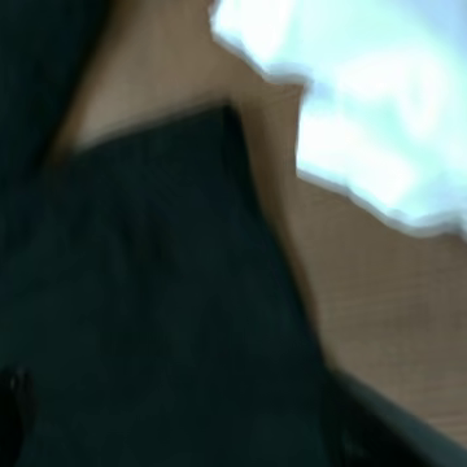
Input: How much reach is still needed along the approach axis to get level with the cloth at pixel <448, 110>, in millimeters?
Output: 98 mm ahead.
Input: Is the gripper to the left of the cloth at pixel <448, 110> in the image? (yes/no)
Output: Yes.
